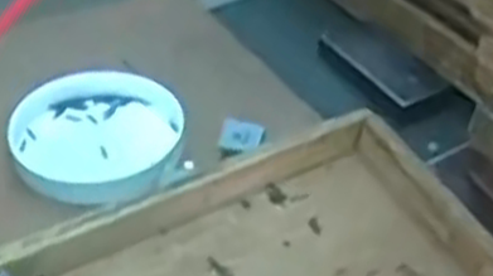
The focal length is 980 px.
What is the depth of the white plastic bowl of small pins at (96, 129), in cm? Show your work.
Opposite edges: (6, 136), (184, 136)
Real size: about 13.0 cm
Size in the image = 184 - 6 = 178 px
Distance from the camera = focal length * real size / size in the image = 980 * 13.0 / 178 = 71.6 cm
